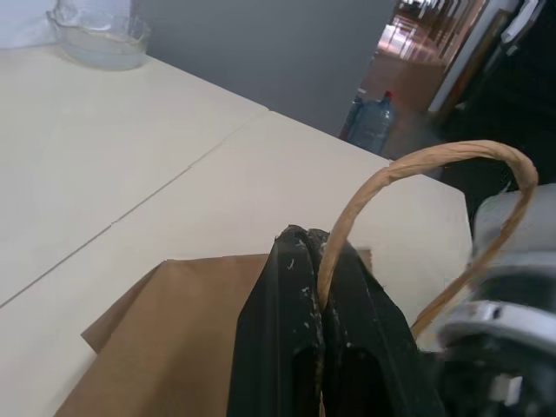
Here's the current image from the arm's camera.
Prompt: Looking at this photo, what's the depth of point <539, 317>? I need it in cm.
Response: Its depth is about 12.8cm.

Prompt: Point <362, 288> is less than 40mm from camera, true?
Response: No

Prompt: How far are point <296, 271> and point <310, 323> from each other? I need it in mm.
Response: About 13mm.

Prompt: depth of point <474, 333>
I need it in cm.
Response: 13.4cm from the camera.

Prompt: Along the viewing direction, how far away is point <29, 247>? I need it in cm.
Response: 28.5cm from the camera.

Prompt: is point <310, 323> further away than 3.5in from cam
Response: No

